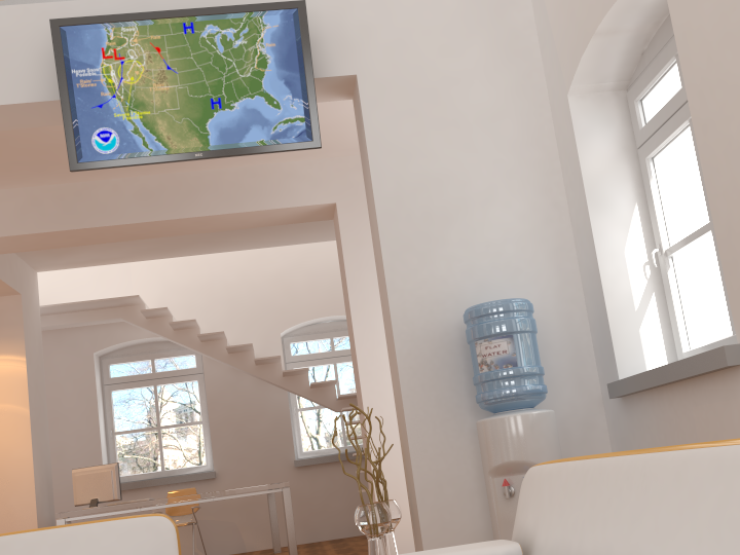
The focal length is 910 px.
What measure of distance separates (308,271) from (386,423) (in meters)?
4.56

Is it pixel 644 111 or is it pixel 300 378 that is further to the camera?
pixel 300 378

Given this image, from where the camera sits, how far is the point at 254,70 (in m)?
5.14

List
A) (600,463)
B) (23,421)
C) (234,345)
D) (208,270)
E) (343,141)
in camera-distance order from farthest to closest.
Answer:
(208,270), (234,345), (23,421), (343,141), (600,463)

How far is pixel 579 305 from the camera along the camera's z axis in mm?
5178

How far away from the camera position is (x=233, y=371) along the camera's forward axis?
1128 centimetres

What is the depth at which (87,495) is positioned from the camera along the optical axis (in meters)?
9.07

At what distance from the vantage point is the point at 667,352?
4.84 m

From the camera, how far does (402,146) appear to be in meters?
5.30

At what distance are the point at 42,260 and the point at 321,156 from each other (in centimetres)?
371

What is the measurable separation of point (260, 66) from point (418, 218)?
1225 mm

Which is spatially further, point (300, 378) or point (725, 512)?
point (300, 378)

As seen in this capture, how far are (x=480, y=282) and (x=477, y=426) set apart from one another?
34.3 inches

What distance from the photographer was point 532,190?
209 inches

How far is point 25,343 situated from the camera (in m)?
9.28

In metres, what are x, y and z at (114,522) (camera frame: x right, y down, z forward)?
(-1.04, 0.99, 3.67)

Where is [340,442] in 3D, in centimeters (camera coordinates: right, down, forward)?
(-43, 242, 1327)

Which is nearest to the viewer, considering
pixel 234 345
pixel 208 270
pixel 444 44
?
pixel 444 44

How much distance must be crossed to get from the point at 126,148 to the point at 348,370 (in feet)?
28.7

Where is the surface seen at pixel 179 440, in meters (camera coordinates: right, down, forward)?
(-2.75, 2.35, 13.08)

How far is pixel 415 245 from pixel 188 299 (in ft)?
22.2

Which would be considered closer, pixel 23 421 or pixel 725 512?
pixel 725 512

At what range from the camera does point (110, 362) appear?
37.8 ft
